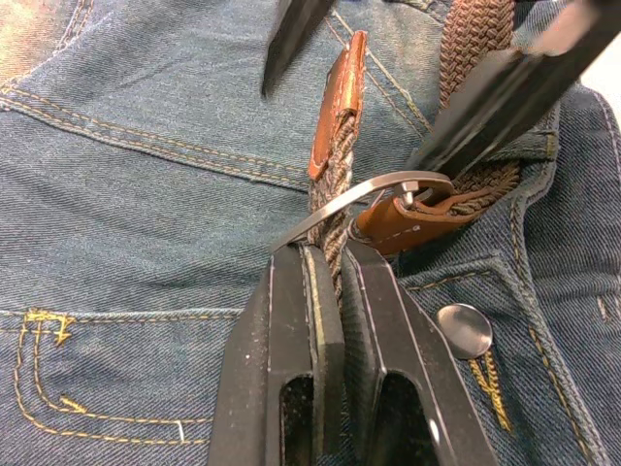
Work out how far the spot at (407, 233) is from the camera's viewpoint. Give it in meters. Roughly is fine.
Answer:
Maybe 0.10 m.
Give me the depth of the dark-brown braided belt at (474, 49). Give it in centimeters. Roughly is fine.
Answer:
Its depth is about 14 cm.
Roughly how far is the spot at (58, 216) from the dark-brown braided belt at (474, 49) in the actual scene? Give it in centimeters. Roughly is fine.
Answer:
Close to 18 cm.
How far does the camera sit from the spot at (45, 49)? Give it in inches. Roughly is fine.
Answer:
The depth is 8 in.
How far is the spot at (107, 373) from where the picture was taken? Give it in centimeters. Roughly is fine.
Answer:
Roughly 12 cm.
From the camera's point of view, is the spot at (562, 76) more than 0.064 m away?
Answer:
yes
